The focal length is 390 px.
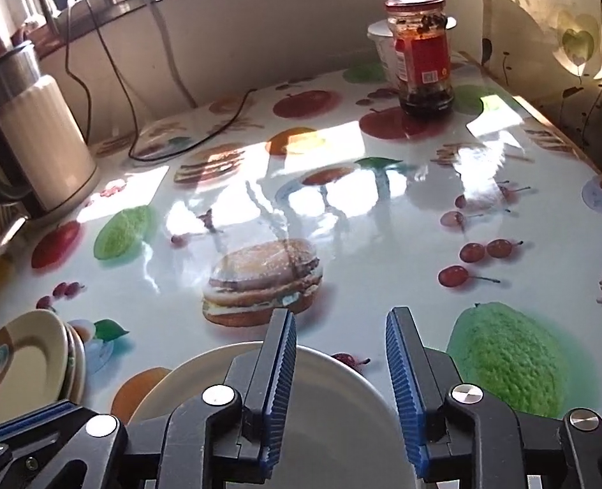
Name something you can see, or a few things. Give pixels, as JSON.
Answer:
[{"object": "white bowl", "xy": [312, 486]}]

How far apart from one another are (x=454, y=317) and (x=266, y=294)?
132 mm

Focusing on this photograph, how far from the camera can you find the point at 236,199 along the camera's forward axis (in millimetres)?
381

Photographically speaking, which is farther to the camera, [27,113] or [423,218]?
[27,113]

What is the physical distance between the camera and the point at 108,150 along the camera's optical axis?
0.60 meters

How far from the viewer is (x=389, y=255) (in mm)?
280

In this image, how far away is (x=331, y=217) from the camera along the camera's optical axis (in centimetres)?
32.5

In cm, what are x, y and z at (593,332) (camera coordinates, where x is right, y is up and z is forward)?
(17.4, -5.7, 18.4)

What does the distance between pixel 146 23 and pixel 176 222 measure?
0.42 meters

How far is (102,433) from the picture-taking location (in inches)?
2.62

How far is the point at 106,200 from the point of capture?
46.2cm

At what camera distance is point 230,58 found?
604 mm

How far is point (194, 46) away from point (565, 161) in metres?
0.58

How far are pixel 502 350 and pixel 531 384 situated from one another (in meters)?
0.03

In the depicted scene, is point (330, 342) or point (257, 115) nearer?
point (330, 342)

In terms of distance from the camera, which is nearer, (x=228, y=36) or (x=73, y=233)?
(x=73, y=233)

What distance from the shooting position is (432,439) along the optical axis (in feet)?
0.23

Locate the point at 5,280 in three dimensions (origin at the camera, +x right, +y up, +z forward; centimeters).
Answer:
(-38.4, -5.3, 40.0)
